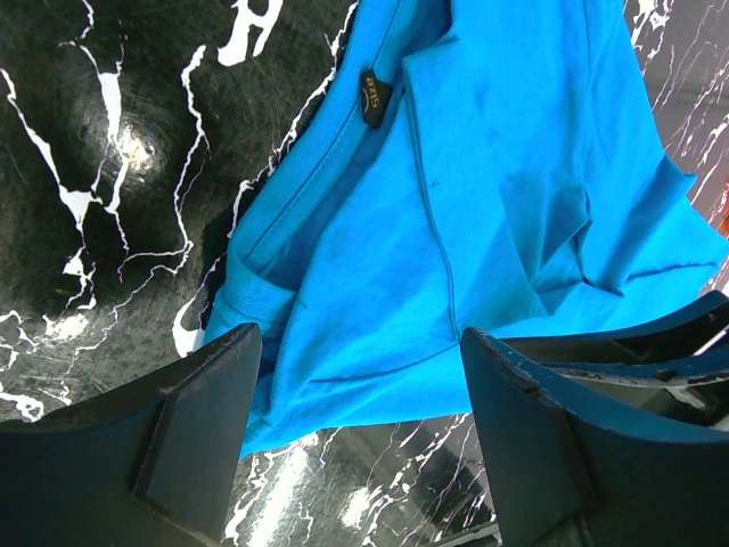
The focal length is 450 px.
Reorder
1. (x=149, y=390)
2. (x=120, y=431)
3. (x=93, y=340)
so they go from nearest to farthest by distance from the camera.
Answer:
(x=120, y=431), (x=149, y=390), (x=93, y=340)

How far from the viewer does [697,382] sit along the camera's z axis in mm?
180

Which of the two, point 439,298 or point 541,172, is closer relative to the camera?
point 439,298

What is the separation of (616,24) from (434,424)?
0.873ft

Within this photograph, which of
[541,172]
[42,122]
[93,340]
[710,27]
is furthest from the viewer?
[710,27]

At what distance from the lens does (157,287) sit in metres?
0.154

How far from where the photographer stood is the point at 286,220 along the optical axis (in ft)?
0.551

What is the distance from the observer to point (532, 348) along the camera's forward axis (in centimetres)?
24.7

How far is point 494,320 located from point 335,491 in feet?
0.476

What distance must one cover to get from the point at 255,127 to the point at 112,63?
0.148ft

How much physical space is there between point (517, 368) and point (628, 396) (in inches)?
5.05

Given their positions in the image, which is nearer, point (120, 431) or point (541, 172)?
point (120, 431)

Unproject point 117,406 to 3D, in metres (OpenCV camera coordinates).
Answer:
(-0.043, 0.022, 0.076)

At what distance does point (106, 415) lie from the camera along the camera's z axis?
0.231ft

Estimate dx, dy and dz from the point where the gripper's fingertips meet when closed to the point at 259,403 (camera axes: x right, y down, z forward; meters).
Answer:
(-0.039, 0.029, 0.022)

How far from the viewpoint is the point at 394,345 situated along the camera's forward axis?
0.230 metres

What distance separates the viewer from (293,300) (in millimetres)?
172

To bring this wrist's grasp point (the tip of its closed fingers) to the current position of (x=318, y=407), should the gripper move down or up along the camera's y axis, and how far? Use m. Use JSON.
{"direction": "down", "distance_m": 0.042}

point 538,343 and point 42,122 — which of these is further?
point 538,343

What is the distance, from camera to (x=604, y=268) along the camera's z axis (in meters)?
0.363

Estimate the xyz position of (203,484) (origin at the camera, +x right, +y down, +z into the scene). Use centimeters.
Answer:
(-3.6, 4.6, 9.8)

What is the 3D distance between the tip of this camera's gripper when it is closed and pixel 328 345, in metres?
0.036

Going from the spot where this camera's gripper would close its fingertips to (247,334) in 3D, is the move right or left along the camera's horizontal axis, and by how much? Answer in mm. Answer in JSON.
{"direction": "left", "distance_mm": 34}

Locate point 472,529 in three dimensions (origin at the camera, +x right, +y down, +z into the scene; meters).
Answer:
(0.110, 0.260, 0.456)

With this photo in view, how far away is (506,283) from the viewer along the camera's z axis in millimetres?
261

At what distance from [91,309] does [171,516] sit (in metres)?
0.089

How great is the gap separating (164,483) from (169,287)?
91mm
